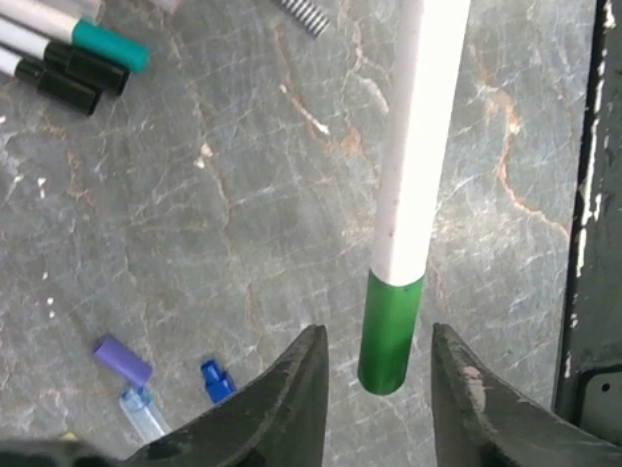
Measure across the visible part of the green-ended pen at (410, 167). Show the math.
True span ≈ 1.2 cm
Opposite edges: (383, 163), (441, 173)
Span in pixels = √((441 - 383)² + (173 - 163)²) = 59 px
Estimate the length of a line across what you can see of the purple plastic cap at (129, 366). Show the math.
True span ≈ 3.3 cm
Opposite edges: (97, 342), (148, 380)
Span in pixels = √((148 - 97)² + (380 - 342)²) = 64 px
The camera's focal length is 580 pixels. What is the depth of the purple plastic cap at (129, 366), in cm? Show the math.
Depth = focal length × true span / span in pixels = 580 × 3.3 / 64 = 29.9 cm
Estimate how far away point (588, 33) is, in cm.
31.5
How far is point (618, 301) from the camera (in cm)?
36.7
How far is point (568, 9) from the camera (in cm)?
30.8
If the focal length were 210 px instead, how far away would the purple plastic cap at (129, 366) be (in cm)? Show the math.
Depth = focal length × true span / span in pixels = 210 × 3.3 / 64 = 10.8 cm
